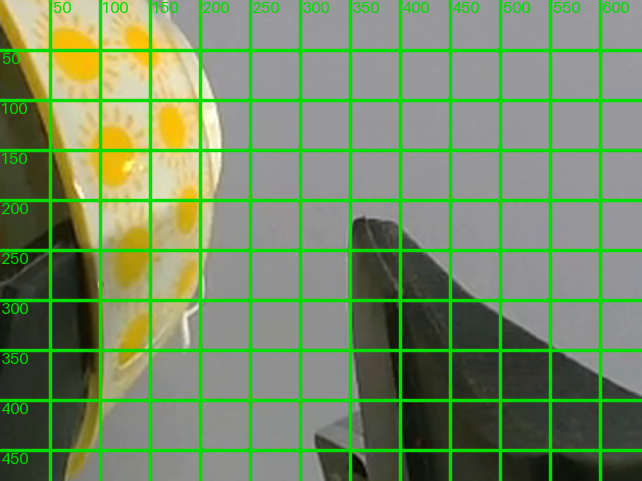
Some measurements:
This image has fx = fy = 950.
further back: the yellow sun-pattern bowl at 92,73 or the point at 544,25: the point at 544,25
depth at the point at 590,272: 605 millimetres
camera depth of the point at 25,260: 121 millimetres
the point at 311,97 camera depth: 608 millimetres
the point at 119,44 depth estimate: 150 millimetres
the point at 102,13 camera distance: 151 millimetres
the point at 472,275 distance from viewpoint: 616 millimetres
